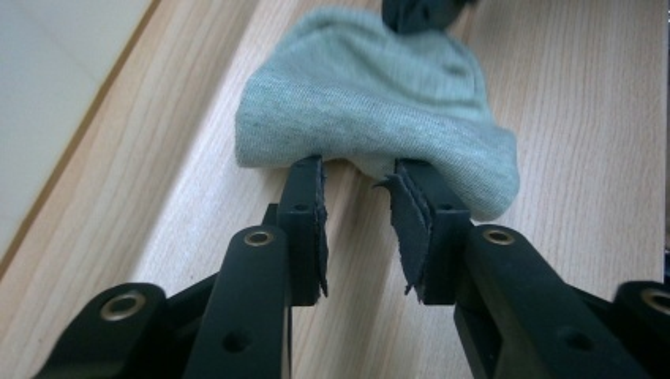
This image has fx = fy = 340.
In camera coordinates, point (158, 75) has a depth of 14 cm.
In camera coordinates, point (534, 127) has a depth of 13 cm.
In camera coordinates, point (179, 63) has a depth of 14 cm.
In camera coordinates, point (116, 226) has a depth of 12 cm.
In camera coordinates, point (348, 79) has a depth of 10 cm.
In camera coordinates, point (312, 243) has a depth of 8 cm.
